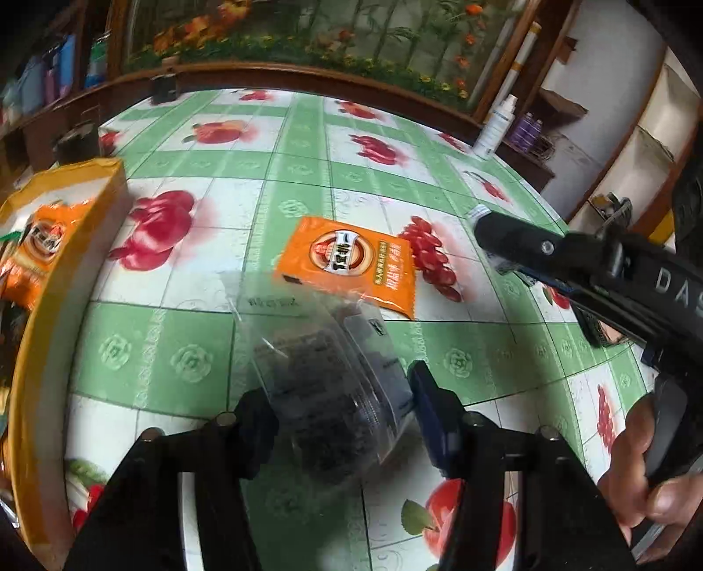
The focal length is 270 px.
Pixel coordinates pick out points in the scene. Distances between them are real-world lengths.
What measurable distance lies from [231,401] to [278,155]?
0.791 ft

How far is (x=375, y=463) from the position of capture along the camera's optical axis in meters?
0.109

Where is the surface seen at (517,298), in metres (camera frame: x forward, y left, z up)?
(0.220, -0.159, -0.003)

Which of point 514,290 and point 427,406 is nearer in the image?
point 427,406

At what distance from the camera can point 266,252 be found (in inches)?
6.63

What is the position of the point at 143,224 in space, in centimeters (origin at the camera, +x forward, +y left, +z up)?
(15.3, 15.3, 5.3)

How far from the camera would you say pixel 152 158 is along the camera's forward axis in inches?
7.94

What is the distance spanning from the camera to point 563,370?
18.5cm

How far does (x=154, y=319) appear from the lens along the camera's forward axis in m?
0.120

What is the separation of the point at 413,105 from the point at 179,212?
1226 millimetres

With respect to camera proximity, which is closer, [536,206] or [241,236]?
[241,236]

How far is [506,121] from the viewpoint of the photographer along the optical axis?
41.2 cm

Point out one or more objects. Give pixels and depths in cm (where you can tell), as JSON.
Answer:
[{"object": "yellow cardboard box", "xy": [52, 281]}, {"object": "flat orange sachet", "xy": [351, 263], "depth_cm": 17.3}]

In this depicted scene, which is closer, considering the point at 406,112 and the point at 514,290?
the point at 514,290

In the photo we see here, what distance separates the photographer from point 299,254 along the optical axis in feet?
0.564

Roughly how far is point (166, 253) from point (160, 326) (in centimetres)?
5.4

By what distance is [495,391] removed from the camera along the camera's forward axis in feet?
0.504

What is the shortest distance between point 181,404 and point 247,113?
1.295ft
